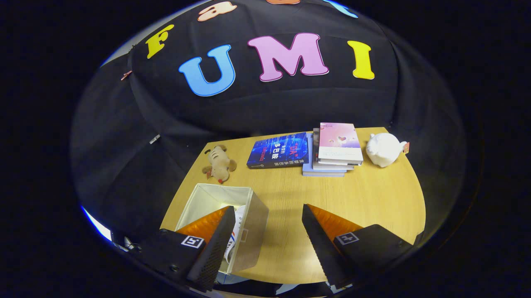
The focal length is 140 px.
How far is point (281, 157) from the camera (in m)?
0.544
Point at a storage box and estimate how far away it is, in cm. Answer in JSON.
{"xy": [215, 196], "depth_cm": 42.9}
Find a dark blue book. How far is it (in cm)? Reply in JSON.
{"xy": [277, 151], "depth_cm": 58.7}
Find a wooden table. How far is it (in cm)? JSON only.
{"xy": [373, 198], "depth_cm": 34.5}
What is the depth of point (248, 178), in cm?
57.5
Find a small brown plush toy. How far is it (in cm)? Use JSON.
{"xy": [219, 162], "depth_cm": 62.0}
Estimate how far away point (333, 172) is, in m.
0.463
